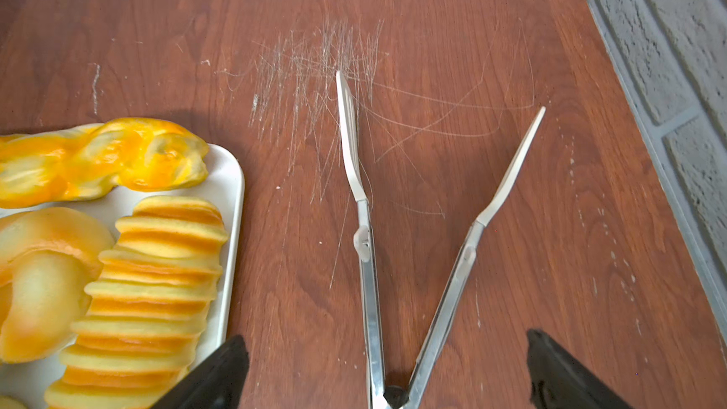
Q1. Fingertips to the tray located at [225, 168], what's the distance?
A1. 18.3 cm

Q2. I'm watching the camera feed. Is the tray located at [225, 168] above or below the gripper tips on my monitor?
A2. above

